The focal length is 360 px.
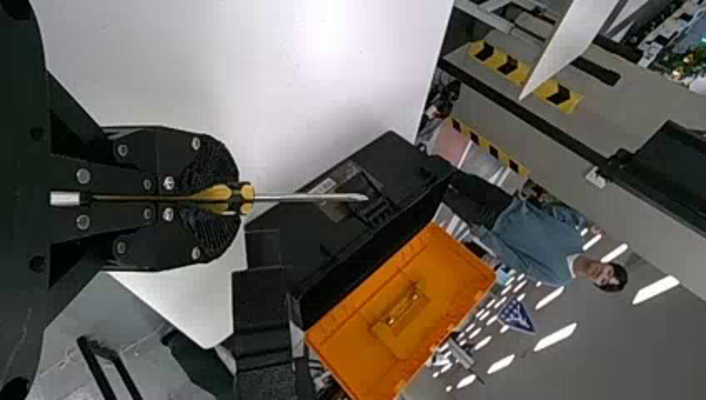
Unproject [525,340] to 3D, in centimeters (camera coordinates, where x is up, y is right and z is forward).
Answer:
(-222.0, 268.0, 558.4)

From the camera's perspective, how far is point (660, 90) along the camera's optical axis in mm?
2262

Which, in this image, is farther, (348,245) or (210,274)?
(210,274)

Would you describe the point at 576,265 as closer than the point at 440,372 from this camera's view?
Yes

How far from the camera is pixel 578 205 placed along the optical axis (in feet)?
7.902

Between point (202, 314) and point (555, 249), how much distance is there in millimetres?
2411

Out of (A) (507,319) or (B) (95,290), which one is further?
(A) (507,319)

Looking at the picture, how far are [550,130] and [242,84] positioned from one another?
5.052ft

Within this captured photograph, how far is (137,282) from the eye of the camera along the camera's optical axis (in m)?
0.461

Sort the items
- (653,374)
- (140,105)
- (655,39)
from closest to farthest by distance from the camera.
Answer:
1. (140,105)
2. (653,374)
3. (655,39)

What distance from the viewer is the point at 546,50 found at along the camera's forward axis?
113.9 centimetres

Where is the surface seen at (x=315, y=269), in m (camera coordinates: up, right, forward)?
(-0.098, -0.052, 0.500)

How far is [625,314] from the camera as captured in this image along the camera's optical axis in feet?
15.790

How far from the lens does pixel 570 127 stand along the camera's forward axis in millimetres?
2253

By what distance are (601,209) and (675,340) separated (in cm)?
369.4

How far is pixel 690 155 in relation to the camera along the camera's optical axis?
1355 millimetres

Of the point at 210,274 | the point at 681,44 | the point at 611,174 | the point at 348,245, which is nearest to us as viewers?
the point at 348,245

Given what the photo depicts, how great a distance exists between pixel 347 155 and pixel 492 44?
2.299 meters

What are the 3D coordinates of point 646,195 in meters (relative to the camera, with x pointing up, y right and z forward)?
(0.010, 1.163, 1.415)

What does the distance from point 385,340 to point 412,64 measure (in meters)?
0.484

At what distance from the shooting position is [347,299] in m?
0.700

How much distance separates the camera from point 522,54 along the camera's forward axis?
7.718ft

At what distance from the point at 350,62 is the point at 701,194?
1.598 m
